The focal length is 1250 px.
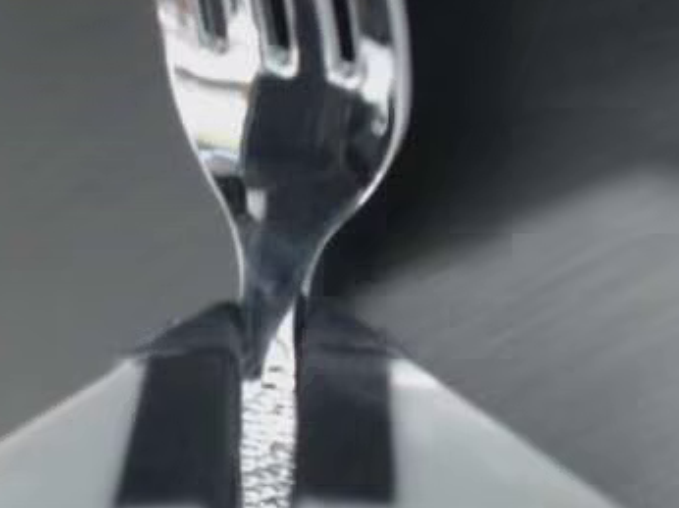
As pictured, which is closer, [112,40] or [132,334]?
[112,40]

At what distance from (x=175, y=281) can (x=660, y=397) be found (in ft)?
0.192

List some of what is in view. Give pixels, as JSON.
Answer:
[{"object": "fork", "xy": [273, 53]}]

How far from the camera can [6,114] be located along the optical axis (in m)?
0.141

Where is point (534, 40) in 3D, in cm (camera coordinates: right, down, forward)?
(1.8, -2.0, 11.9)

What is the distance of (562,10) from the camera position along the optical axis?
0.117 m

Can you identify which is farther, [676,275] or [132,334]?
[132,334]

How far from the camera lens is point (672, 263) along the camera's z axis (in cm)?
13.0

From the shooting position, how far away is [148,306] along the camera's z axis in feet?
0.517

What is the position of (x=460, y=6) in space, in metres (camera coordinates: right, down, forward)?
(0.011, -0.023, 0.119)

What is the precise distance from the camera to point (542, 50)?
0.393ft

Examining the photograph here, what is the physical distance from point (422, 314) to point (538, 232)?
1.9 centimetres

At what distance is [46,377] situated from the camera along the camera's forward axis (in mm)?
175

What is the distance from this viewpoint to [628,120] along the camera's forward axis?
0.399 ft

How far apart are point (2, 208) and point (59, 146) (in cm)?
1.5

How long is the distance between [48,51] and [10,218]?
0.028 meters

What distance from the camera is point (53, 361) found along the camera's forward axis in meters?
0.171
